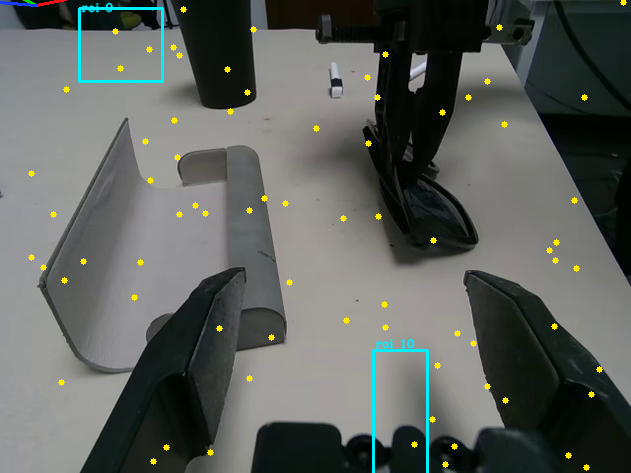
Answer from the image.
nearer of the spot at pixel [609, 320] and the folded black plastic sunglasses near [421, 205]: spot at pixel [609, 320]
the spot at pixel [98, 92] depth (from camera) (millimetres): 469
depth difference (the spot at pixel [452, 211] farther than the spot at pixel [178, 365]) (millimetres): 140
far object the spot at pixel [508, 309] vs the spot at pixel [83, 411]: spot at pixel [83, 411]
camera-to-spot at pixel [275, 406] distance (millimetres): 148
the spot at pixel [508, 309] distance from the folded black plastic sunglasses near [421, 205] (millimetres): 126
